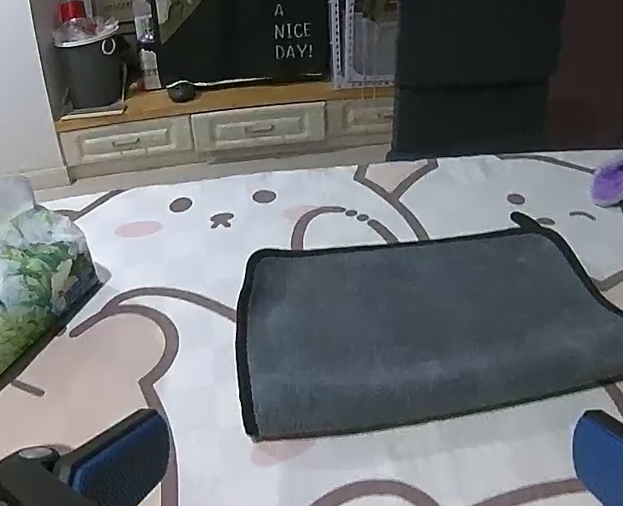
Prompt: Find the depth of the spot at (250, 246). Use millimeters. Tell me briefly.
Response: 570 millimeters or so.

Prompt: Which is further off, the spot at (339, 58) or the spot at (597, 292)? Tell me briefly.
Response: The spot at (339, 58) lies farther out.

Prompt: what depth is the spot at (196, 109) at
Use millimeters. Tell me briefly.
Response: Maybe 2132 millimeters.

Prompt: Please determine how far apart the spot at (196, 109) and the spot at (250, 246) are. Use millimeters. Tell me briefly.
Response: My estimate is 1681 millimeters.

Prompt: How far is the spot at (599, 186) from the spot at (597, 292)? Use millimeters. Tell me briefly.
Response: Roughly 189 millimeters in a straight line.

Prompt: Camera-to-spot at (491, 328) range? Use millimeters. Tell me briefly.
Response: It's about 453 millimeters away.

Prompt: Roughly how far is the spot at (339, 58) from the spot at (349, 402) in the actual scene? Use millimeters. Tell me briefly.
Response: They're about 1882 millimeters apart.

